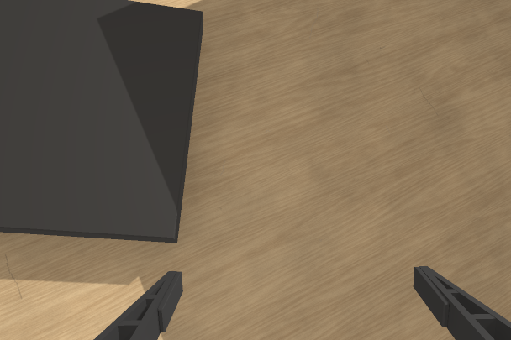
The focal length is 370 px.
Along the tool axis, the box @ (94, 113) sits beyond the tool tip by 98 millimetres.
Pointing the TCP at the spot at pixel (477, 133) means moving it in the image up.
The distance from the fingertips to the spot at pixel (111, 154) is 151 millimetres.
The box @ (94, 113) lies to the gripper's left.
The gripper's remaining advance to be level with the spot at pixel (477, 133) is 176 millimetres.
